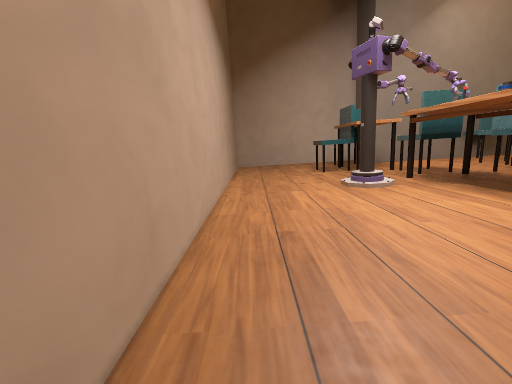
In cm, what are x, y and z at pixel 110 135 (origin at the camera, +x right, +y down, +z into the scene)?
(-37.4, -14.5, 61.6)

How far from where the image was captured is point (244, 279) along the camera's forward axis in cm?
90.7

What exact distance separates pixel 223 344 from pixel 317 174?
3.25 meters

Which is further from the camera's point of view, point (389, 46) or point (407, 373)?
point (389, 46)

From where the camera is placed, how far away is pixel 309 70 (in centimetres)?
530.6

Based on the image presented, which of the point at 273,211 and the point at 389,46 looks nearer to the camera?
the point at 273,211

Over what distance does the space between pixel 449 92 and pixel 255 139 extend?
3570mm

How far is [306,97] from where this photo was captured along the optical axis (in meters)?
5.41

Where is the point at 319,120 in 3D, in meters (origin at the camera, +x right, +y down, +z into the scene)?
(1.460, -1.644, 5.515)

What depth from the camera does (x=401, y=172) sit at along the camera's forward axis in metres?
3.30

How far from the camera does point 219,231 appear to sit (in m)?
1.44

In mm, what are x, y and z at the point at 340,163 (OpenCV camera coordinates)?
(1477, -498, 4192)

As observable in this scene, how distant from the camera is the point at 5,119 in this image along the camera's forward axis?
0.35m

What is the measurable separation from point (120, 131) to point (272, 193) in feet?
6.15

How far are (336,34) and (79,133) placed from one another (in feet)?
19.96

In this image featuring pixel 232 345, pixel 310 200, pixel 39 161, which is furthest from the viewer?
pixel 310 200

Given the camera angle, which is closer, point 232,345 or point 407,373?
point 407,373

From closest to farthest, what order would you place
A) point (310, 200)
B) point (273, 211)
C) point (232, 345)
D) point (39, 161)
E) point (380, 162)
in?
point (39, 161) → point (232, 345) → point (273, 211) → point (310, 200) → point (380, 162)

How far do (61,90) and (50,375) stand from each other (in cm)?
50.8

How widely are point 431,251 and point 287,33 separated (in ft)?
18.11

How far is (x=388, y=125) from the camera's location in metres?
4.63

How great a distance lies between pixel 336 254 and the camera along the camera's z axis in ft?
3.48

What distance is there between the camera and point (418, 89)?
4518 mm
